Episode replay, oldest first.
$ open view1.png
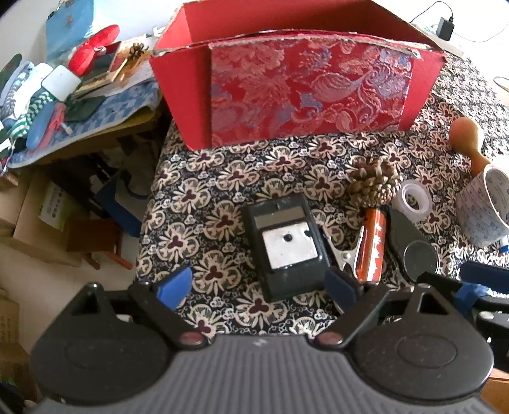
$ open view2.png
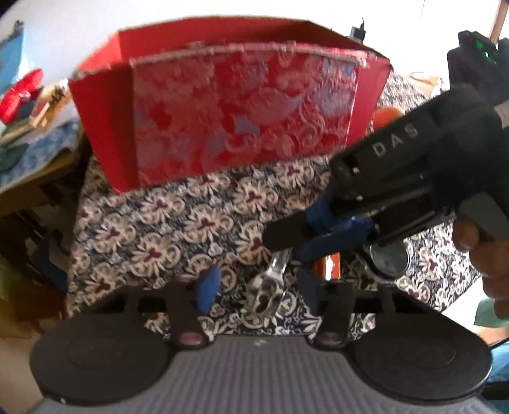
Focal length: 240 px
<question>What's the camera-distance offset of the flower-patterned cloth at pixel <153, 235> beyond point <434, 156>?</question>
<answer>4.6 inches</answer>
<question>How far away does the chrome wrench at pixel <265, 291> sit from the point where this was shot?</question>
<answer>6.0 inches</answer>
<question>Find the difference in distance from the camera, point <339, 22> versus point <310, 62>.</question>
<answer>16.6 inches</answer>
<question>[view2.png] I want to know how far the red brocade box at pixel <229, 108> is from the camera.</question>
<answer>6.9 inches</answer>
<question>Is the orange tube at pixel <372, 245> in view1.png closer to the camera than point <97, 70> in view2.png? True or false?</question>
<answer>False</answer>
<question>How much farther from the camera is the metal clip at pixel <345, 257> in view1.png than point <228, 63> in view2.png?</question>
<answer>1.6 inches</answer>
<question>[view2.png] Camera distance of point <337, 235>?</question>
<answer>5.9 inches</answer>
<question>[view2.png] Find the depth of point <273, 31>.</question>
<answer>11.1 inches</answer>
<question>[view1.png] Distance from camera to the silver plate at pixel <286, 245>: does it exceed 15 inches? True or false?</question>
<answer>False</answer>
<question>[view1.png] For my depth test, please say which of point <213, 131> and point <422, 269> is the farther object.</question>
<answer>Point <213, 131></answer>
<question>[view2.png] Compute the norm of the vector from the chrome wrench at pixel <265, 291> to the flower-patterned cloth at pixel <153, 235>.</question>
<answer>4.2 inches</answer>
